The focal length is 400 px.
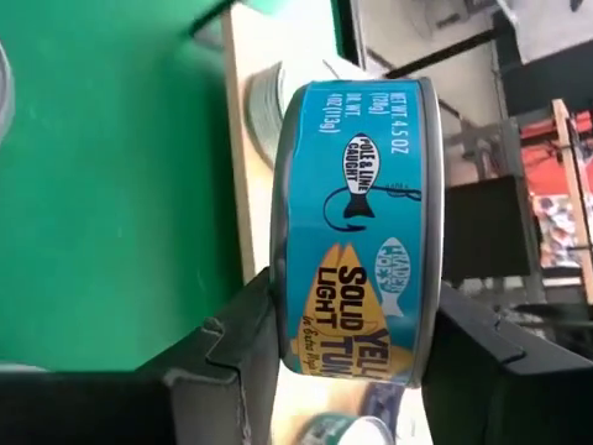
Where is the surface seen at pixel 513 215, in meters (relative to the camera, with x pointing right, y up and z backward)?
(1.280, 0.040, -2.315)

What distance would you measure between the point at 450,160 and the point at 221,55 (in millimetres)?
3081

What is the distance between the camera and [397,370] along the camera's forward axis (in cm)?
8.8

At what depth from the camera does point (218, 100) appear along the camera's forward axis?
31.1 centimetres

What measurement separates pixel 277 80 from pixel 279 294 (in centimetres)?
19.1

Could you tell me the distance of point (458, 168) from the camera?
120.37 inches

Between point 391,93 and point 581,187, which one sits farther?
point 581,187

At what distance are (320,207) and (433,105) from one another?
1.30 inches

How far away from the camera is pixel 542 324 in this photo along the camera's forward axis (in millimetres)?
2764

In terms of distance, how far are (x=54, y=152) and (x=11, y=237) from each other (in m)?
0.050

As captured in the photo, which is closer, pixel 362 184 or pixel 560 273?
pixel 362 184

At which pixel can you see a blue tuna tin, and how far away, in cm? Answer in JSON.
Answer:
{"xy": [357, 229], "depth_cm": 7.9}

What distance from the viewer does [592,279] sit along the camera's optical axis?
7.306ft

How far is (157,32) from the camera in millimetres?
278

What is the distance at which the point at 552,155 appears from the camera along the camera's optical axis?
278.1 cm

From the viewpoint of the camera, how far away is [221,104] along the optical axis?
312 mm

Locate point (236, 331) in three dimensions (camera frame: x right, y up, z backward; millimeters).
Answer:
(-10, -19, -70)

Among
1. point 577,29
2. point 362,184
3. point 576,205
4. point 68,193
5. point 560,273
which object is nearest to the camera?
point 362,184
